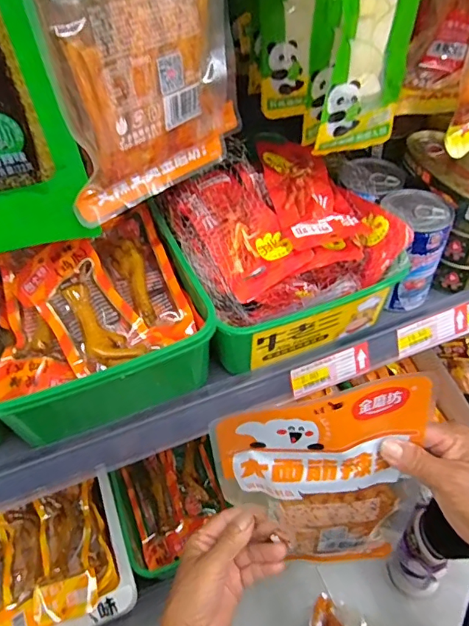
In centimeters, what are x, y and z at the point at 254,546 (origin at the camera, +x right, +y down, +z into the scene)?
(1.9, 22.1, 45.3)

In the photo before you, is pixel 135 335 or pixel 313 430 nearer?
pixel 313 430

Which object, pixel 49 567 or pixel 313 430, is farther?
pixel 49 567

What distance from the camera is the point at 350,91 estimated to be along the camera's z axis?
403 millimetres

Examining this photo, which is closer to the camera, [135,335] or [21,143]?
[21,143]

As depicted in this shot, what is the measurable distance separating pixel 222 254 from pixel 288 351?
11.4 centimetres

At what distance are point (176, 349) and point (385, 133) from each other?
28.6 cm

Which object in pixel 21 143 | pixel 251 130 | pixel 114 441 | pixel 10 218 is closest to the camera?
pixel 21 143

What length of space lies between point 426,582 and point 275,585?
0.822ft

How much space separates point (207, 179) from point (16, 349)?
277 mm

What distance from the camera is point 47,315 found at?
42.8 centimetres

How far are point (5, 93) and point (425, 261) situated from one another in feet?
1.305

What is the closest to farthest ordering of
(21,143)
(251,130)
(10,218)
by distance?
(21,143), (10,218), (251,130)

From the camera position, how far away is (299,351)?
0.479 m

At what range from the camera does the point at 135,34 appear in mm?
317

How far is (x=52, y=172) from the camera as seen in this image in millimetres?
349

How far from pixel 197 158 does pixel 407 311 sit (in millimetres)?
284

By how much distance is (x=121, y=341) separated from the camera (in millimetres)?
414

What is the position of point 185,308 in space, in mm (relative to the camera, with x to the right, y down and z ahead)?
(-45, -4, 443)

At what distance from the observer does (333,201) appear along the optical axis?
0.497 m

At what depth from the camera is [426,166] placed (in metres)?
0.512

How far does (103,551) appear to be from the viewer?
2.105ft

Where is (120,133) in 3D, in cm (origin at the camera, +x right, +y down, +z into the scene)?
(-8.0, -12.6, 33.4)
